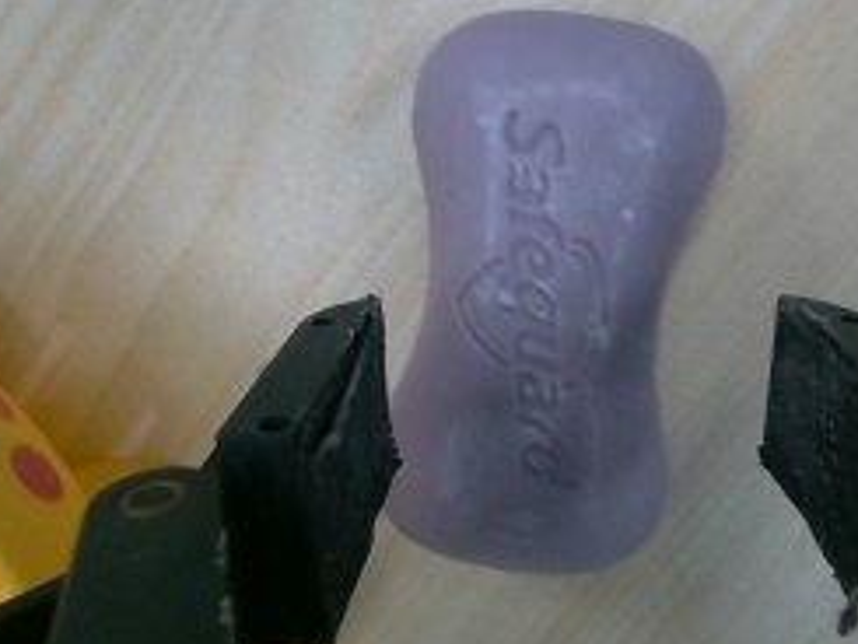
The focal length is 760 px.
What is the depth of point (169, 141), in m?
0.147
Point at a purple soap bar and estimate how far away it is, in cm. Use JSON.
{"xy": [565, 99], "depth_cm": 11.4}
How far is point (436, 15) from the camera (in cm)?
14.3
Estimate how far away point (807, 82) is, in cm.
14.1
